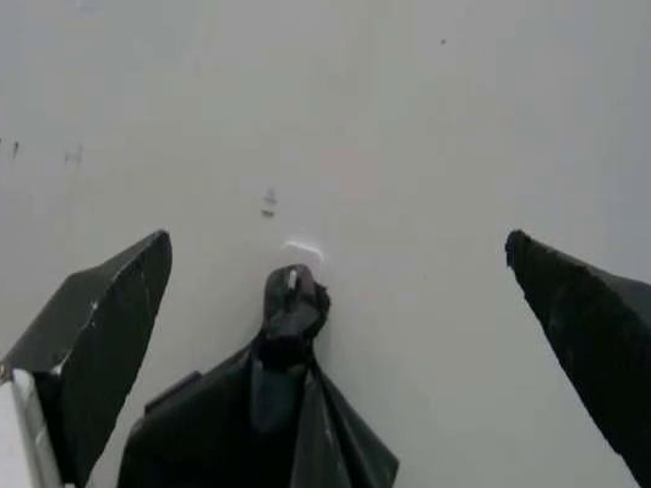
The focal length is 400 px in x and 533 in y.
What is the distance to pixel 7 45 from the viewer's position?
53.5cm

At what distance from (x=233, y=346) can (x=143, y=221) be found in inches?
6.63

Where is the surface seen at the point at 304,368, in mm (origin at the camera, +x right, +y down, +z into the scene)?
(-23, 95, 405)

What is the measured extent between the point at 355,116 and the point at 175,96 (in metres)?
0.23

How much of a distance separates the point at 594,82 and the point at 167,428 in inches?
21.25

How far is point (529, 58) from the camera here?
1.520 ft

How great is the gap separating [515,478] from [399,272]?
0.642 ft

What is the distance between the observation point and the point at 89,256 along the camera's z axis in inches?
19.37

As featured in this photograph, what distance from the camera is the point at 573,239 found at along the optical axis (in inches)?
17.30

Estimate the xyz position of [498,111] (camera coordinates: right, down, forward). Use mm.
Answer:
(194, -112, 461)

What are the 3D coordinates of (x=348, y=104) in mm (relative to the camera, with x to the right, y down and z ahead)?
(26, -126, 479)

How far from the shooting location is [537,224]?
0.45 metres

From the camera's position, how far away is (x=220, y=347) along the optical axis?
466mm

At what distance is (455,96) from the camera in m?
0.47

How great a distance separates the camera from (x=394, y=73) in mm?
477

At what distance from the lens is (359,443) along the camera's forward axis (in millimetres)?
394

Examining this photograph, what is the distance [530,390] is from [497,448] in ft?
0.19

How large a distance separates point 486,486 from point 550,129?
0.972 ft
